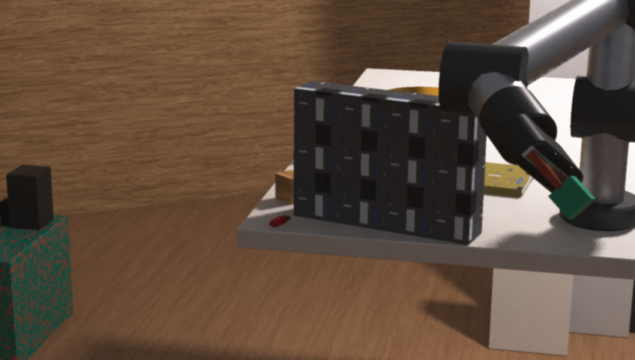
1. What's the z-distance of the box near x=387, y=162 from the camera? Roughly is fine.
About 174 cm.
2. Estimate the camera's range to the USB stick near x=279, y=220. Roughly is fine.
About 179 cm.
3. What's the range from the camera to the cube near x=571, y=197? Roughly is fine.
About 133 cm.
